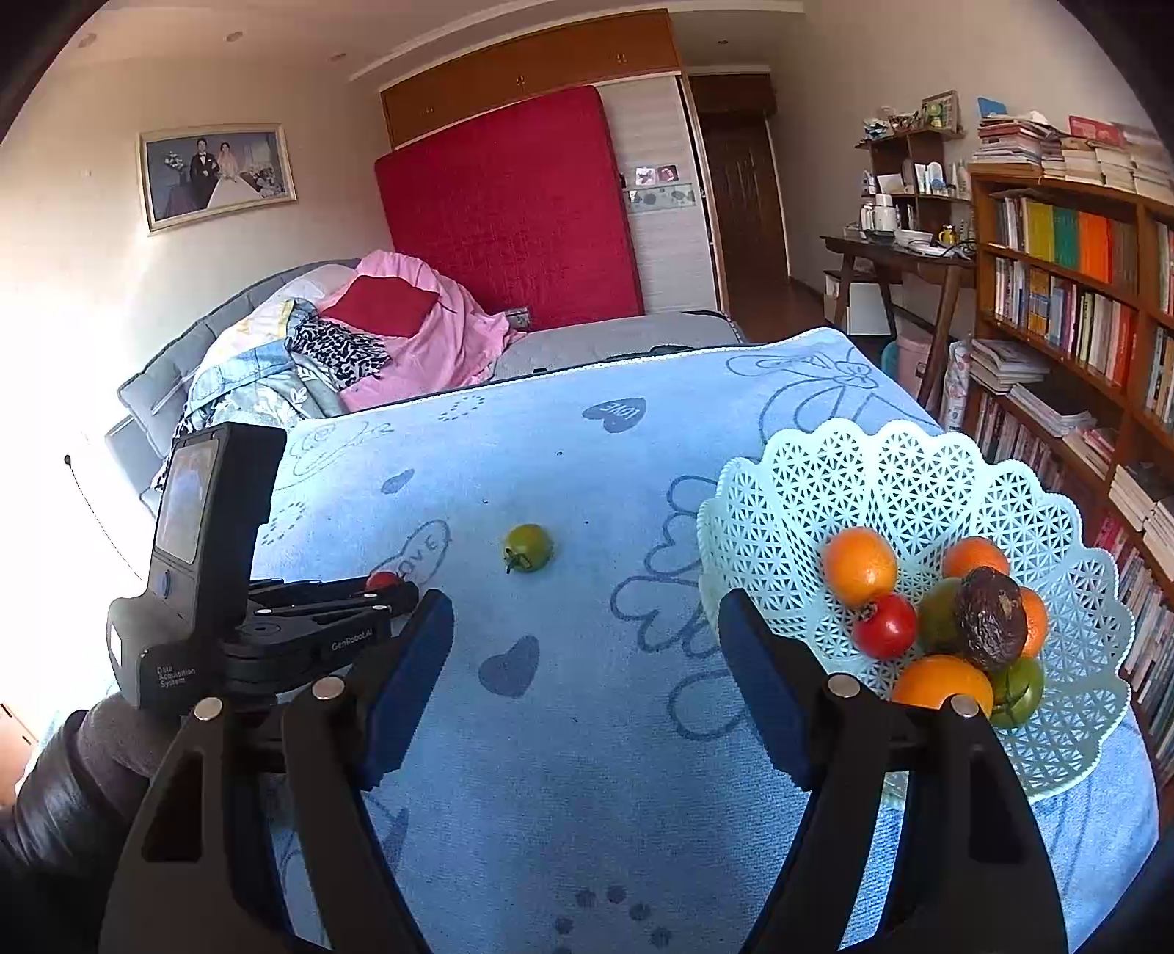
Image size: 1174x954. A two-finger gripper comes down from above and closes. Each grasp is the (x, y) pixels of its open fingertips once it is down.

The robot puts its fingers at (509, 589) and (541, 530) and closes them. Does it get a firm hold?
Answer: Yes

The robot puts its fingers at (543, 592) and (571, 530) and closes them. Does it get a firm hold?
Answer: No

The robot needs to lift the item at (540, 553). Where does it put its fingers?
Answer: [[494, 574], [571, 543]]

